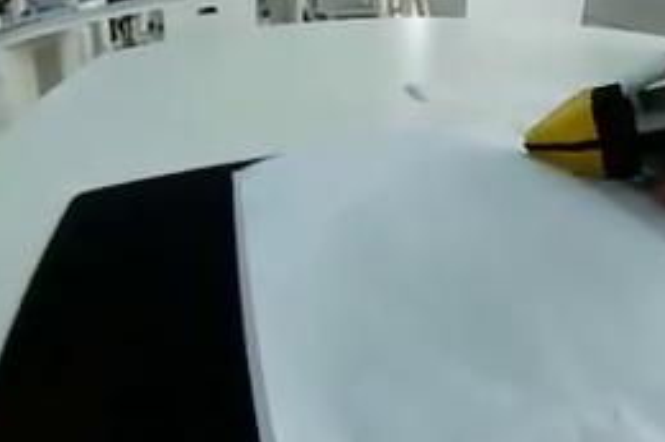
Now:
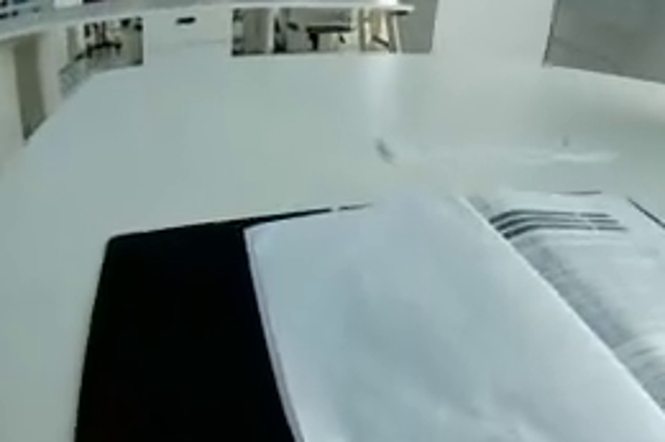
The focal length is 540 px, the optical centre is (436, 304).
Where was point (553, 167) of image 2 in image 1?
hidden
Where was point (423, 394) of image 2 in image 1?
[470, 366]
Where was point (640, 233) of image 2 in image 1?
out of view
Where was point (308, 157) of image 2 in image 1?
[323, 101]
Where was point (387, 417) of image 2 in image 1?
[413, 403]
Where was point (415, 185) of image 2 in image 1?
[452, 120]
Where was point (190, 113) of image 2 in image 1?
[195, 75]
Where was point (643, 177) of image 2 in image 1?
out of view
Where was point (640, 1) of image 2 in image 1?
out of view
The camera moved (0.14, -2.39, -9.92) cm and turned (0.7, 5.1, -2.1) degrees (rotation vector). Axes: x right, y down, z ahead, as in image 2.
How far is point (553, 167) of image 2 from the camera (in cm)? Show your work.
Same point in image 1: hidden, so can't triangulate
Estimated depth: about 58.9 cm
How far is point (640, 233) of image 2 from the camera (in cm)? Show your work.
Same point in image 1: out of view, so can't triangulate
Estimated depth: about 46.0 cm
